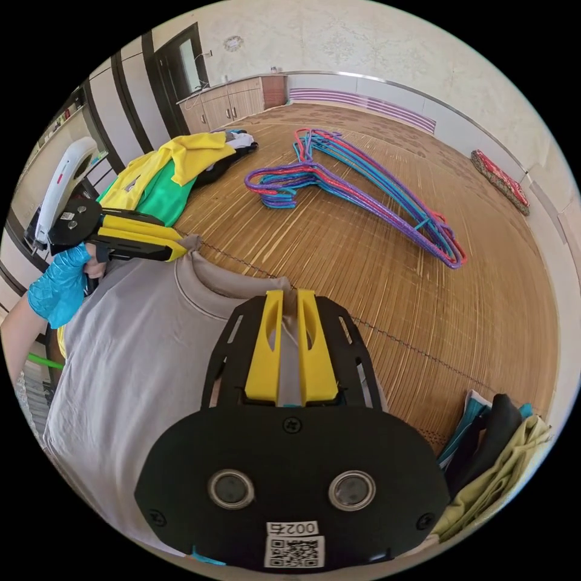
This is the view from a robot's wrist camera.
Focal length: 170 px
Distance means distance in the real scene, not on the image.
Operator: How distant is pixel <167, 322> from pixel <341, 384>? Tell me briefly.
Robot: Approximately 0.227 meters.
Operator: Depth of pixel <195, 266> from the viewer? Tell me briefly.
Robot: 0.220 meters.
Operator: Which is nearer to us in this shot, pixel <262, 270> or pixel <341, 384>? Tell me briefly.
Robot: Pixel <341, 384> is nearer.
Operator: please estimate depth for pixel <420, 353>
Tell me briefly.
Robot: Roughly 0.182 meters.
